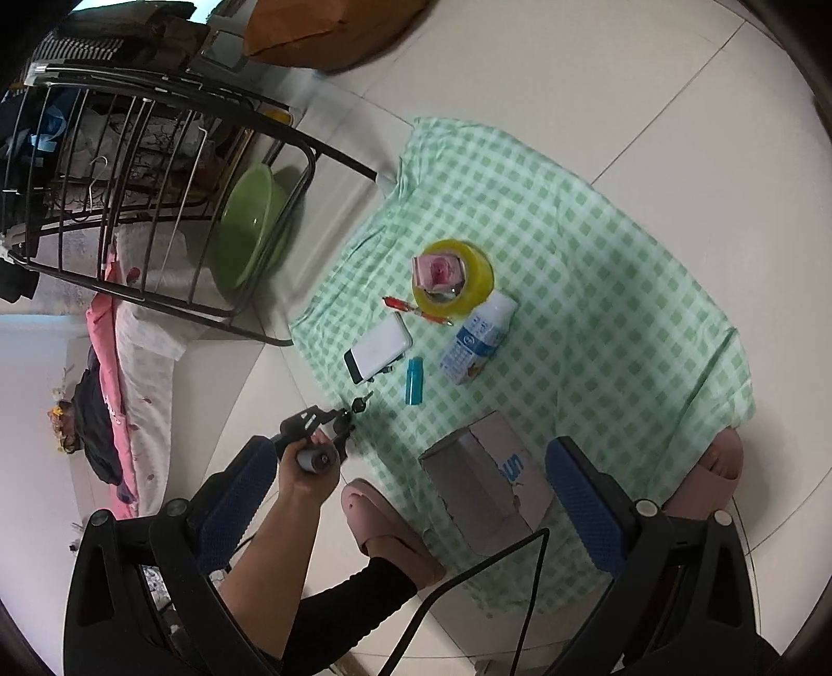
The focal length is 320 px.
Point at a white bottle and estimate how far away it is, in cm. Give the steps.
Location: (479, 338)
Endpoints: (451, 379), (508, 296)
Size in pixels = sqrt((508 - 451)^2 + (379 - 296)^2) = 101 px
Physical size ≈ 12.9 cm
Depth = focal length * physical size / size in pixels = 320 * 12.9 / 101 = 40.9 cm
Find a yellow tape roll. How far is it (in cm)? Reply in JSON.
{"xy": [458, 276], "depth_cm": 41.8}
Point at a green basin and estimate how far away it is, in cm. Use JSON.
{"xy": [252, 224], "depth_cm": 78.8}
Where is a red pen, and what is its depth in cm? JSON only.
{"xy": [416, 310], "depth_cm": 48.8}
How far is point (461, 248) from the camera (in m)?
0.40
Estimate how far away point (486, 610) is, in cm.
40.4
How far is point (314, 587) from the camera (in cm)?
72.0
